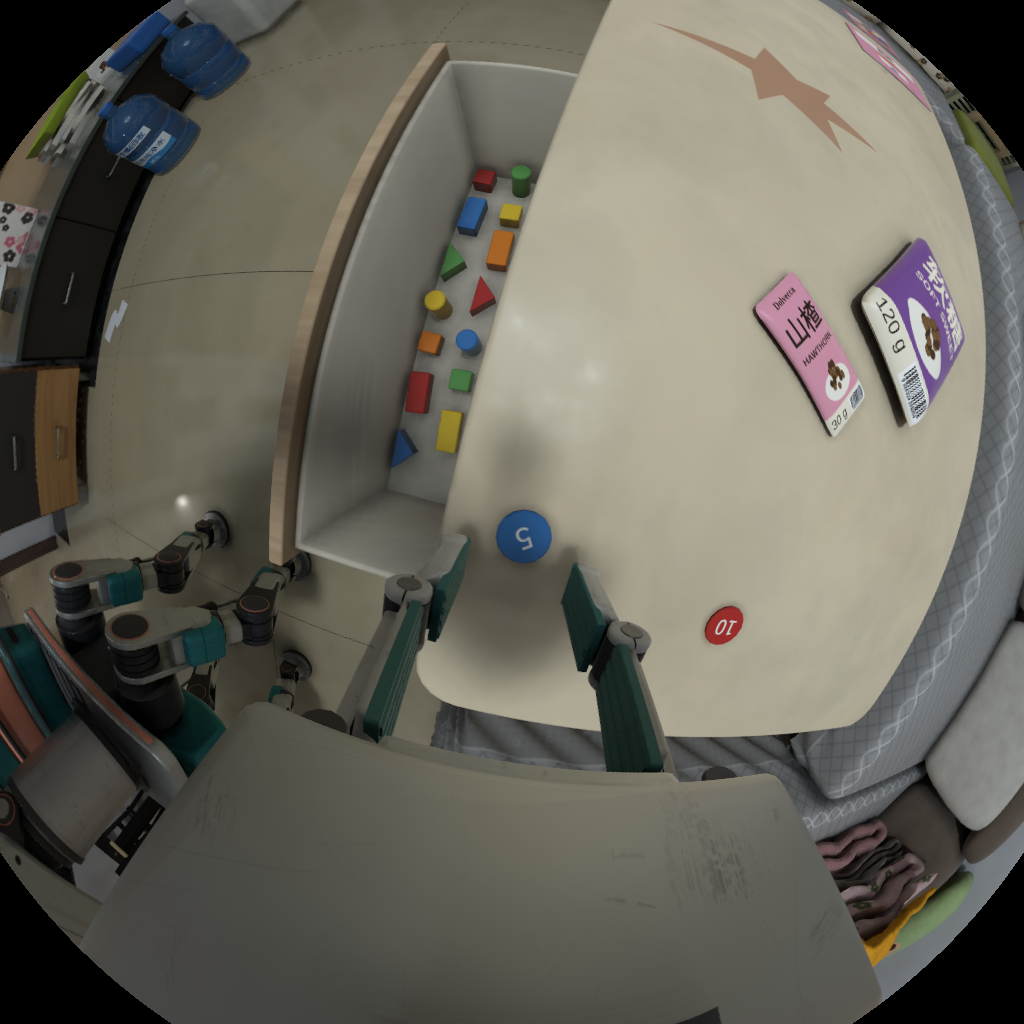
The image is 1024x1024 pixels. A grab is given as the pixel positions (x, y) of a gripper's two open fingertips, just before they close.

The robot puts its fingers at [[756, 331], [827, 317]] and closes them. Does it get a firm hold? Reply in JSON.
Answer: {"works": false, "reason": "slips"}

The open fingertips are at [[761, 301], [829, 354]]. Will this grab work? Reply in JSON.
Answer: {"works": false, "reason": "too_narrow"}

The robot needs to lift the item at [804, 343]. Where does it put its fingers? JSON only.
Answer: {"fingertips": [[790, 384], [835, 328]]}

